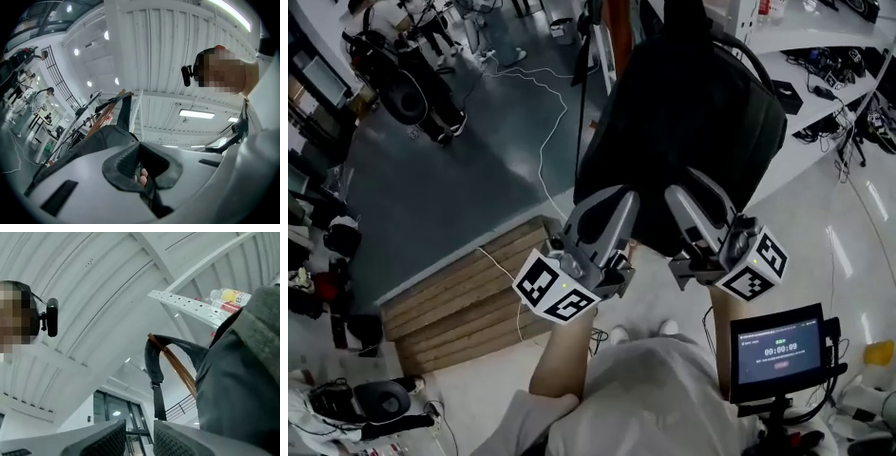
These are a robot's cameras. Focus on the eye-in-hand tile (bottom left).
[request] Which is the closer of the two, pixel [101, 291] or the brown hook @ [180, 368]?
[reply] The brown hook @ [180, 368]
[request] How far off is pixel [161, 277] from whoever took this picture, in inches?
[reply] About 57.4 in
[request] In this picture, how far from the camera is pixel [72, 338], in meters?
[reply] About 1.494 m
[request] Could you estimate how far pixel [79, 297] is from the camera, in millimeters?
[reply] About 1289 mm
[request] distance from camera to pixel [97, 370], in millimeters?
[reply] About 1724 mm
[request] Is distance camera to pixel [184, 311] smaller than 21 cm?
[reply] No
